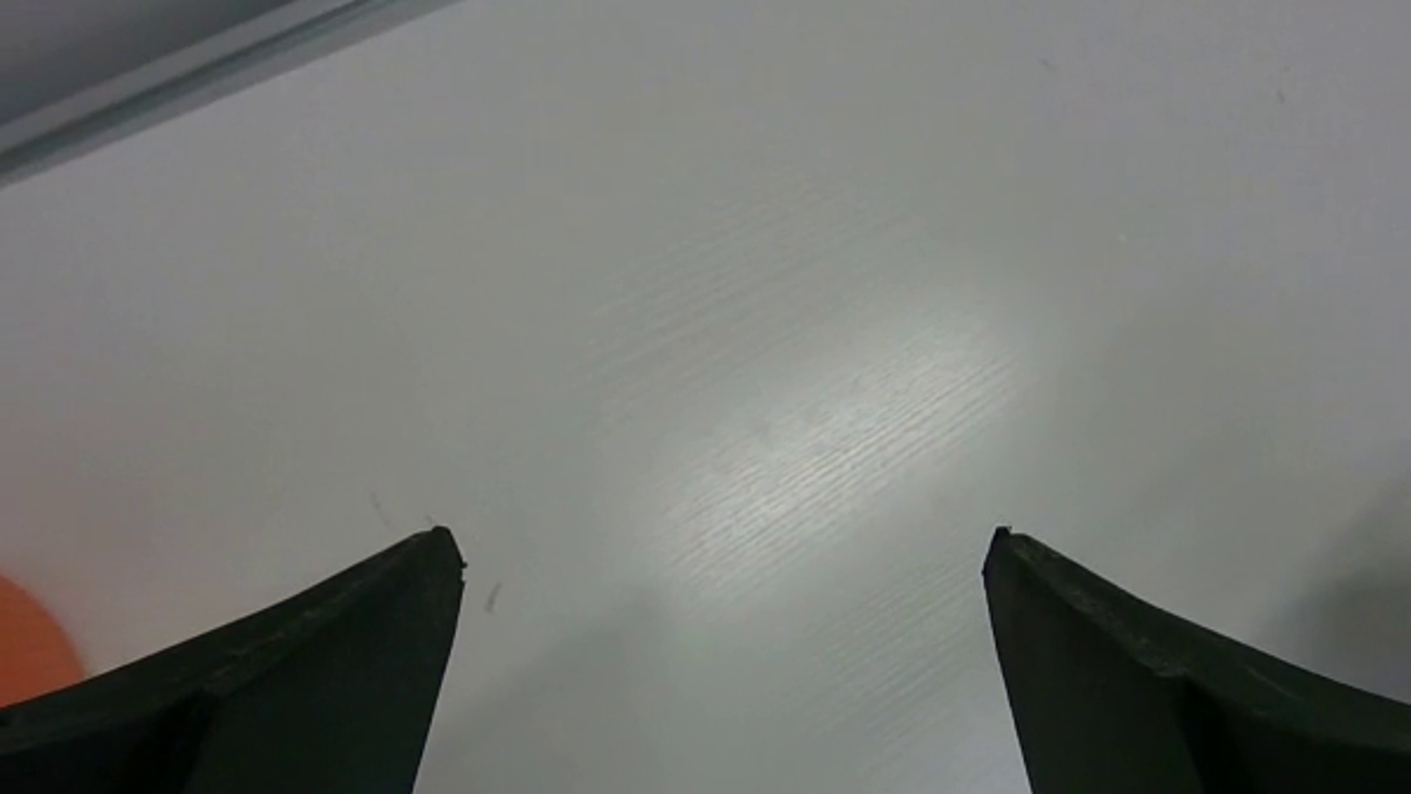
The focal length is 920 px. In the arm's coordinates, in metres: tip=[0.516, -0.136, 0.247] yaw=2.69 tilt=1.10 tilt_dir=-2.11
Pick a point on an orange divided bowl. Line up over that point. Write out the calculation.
Orange divided bowl: pixel (38, 661)
Going straight down, the gripper lands at: (646, 609)
Gap right in the image ≈ -0.193 m
Gap up in the image ≈ -0.017 m
Image right, in the arm's axes = (cos(yaw), sin(yaw)) = (cos(2.69), sin(2.69)) = (-0.900, 0.436)
Image up, in the arm's axes = (-sin(yaw), cos(yaw)) = (-0.436, -0.900)
Move = gap right · image right + gap up · image up = -0.193 · (-0.900, 0.436) + (-0.017) · (-0.436, -0.900) = (0.181, -0.069) m
Goal = tip + move = (0.516, -0.136) + (0.181, -0.069) = (0.697, -0.205) m
Distance to move = √(0.181² + (-0.069)²) = 0.194 m
Lined up before moving (within 0.02 m)? 0.194 ≥ 0.02, so no
